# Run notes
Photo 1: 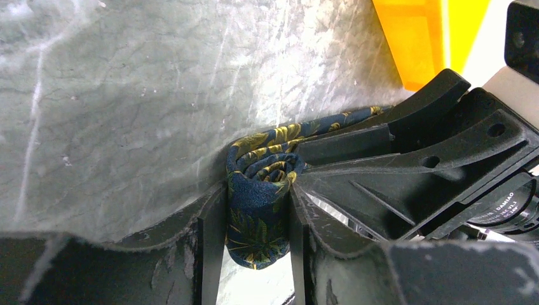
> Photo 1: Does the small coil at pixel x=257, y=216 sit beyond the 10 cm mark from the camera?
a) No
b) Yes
b
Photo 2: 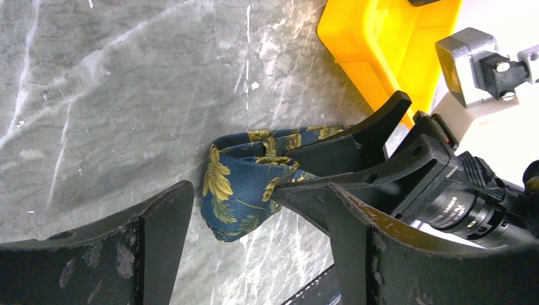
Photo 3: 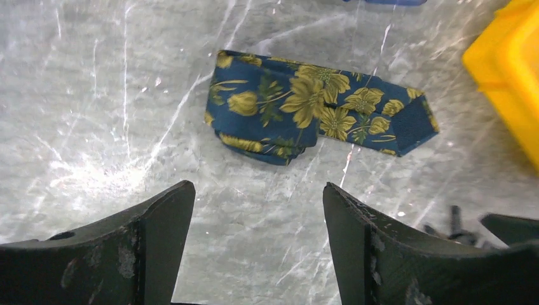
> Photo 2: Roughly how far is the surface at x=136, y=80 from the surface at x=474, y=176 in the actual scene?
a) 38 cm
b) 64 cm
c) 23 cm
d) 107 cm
c
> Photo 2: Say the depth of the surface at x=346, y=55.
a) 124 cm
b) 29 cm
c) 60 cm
b
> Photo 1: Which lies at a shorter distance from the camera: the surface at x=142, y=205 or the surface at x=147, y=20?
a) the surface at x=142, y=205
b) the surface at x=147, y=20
b
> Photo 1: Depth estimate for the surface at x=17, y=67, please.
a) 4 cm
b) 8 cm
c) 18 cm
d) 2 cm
b
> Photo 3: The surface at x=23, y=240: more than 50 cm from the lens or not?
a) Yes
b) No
b
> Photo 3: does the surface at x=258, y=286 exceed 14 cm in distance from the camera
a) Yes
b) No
a
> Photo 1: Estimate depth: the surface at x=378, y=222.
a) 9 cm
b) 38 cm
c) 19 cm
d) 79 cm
c
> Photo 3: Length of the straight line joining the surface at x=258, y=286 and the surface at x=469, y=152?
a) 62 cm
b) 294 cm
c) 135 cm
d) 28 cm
d
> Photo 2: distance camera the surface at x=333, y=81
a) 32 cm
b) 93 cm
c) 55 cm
a
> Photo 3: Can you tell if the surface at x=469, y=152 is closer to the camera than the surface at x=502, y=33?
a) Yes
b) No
b
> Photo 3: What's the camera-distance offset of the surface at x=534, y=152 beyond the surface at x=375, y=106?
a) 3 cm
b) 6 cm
b
